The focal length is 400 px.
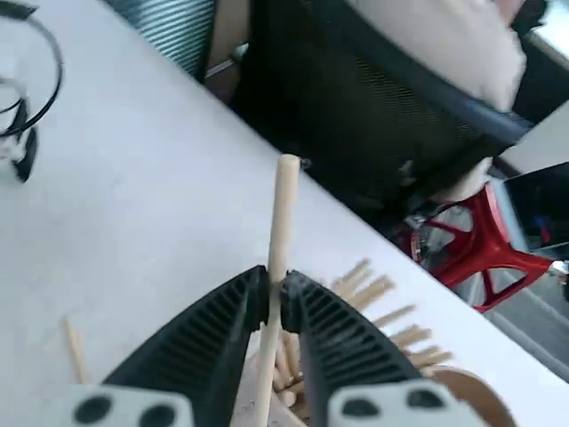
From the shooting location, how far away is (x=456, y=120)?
0.512 meters

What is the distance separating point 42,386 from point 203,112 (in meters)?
0.335

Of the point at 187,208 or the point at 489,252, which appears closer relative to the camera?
the point at 187,208

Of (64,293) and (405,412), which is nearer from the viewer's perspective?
(405,412)

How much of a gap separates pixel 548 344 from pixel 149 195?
191.2cm

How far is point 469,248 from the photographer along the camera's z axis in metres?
1.253

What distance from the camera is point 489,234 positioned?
3.967 ft

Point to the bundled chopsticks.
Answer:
(373, 291)

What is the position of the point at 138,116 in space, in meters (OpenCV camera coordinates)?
(-0.174, -0.109, 0.453)

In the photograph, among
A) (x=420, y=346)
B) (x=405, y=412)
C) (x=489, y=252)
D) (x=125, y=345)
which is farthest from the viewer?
(x=489, y=252)

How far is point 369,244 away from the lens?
0.505 m

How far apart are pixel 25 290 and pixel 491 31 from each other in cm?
56.5

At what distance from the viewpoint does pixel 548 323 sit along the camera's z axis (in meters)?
1.801

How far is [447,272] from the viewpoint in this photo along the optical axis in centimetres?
132.1

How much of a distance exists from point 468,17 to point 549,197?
933 mm

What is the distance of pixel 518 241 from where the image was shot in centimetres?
120.4

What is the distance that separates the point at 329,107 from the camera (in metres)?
0.612

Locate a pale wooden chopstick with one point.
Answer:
(286, 208)

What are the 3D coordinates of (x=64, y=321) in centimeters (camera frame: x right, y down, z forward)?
(-18.2, 8.6, 32.2)
